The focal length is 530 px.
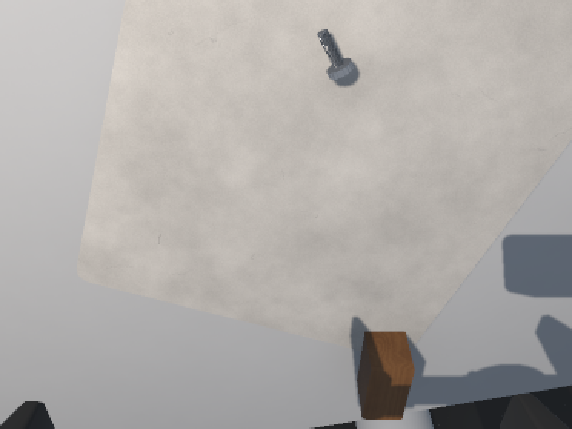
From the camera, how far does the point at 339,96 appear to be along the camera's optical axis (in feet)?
0.96

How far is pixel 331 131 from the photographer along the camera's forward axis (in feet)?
1.00

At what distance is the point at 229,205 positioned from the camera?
1.103ft

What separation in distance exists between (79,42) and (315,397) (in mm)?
334

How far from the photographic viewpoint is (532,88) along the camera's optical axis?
29.2 cm

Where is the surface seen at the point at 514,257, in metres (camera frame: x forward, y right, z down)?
(0.364, 0.157, 0.030)

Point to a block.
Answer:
[385,375]

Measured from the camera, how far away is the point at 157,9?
0.27 meters

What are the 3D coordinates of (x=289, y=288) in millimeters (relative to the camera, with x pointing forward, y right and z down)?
(378, 3, 53)

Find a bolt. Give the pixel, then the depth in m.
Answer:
[334, 57], 0.271 m

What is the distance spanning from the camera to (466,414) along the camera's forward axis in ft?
2.08

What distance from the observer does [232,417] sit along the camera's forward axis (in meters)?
0.47

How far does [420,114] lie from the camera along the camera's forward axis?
30.0 centimetres
